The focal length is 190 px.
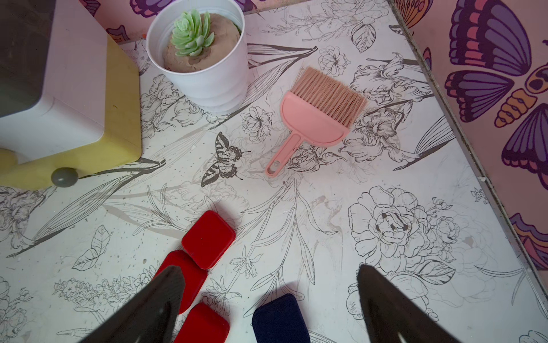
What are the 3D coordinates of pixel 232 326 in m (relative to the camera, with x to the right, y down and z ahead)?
(-0.048, 0.191, 0.249)

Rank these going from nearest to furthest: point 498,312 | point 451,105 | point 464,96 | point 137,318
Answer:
point 137,318 < point 498,312 < point 464,96 < point 451,105

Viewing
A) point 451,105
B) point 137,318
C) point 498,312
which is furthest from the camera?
point 451,105

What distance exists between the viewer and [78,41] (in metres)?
0.252

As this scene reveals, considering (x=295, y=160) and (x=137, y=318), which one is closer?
(x=137, y=318)

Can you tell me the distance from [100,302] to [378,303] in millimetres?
363

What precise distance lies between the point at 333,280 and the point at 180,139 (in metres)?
0.312

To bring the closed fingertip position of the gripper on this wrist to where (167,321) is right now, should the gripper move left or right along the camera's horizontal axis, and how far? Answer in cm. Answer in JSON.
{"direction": "left", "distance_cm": 4.7}

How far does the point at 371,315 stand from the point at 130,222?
1.109ft

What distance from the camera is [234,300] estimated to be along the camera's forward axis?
257mm

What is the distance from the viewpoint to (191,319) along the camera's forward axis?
0.768ft

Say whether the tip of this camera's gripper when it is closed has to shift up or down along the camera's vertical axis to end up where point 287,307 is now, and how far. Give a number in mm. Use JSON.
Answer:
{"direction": "down", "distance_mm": 105}

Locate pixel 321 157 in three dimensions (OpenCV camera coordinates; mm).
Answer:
(82, -16, 304)

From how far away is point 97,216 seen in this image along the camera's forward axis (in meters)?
0.307

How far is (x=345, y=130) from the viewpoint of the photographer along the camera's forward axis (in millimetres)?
301

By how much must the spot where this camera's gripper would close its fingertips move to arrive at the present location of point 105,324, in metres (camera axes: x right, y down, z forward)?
(-0.054, -0.003, -0.032)

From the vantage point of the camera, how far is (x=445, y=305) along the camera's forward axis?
0.238 metres

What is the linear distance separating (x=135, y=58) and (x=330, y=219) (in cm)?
48.2

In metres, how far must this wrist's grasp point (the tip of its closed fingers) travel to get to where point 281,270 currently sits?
0.186

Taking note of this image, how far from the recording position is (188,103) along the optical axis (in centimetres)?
35.5

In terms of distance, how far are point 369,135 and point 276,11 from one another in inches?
12.08

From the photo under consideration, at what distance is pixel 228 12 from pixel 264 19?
0.524 ft

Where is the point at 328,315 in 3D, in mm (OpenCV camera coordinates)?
(76, 175, 244)

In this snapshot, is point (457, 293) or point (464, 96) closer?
point (457, 293)

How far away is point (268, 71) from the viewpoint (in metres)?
0.359

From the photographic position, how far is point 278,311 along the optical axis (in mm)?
230
